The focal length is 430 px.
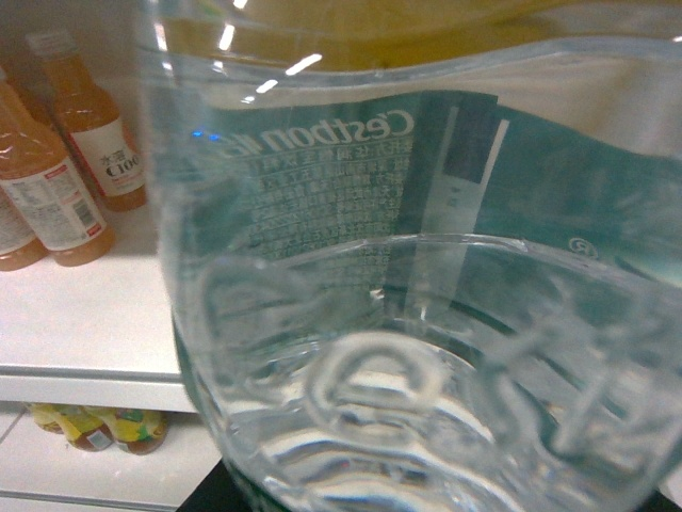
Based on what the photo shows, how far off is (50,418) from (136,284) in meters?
0.331

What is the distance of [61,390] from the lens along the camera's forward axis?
34.9cm

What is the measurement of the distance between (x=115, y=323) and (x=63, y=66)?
10.44 inches

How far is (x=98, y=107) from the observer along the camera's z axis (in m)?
0.447

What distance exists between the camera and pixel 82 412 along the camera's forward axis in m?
0.549

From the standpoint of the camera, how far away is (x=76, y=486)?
0.558 meters

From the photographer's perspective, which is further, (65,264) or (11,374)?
(65,264)

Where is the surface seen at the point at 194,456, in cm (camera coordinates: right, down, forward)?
(-20.8, 25.4, 57.5)

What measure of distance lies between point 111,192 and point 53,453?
388mm

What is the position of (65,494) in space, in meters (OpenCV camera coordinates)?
(-0.368, 0.294, 0.553)

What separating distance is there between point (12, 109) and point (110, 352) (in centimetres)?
22.5

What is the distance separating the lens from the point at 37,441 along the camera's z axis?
0.614 meters

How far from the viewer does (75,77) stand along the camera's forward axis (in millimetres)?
428

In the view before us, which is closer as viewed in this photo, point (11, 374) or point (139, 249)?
point (11, 374)

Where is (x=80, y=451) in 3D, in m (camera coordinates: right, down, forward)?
(-0.375, 0.257, 0.594)

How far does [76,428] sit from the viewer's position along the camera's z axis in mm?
551

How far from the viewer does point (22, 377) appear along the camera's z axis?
0.349 m

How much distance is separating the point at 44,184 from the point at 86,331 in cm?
14.2

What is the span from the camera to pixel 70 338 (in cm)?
36.6

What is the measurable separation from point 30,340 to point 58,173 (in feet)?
0.503
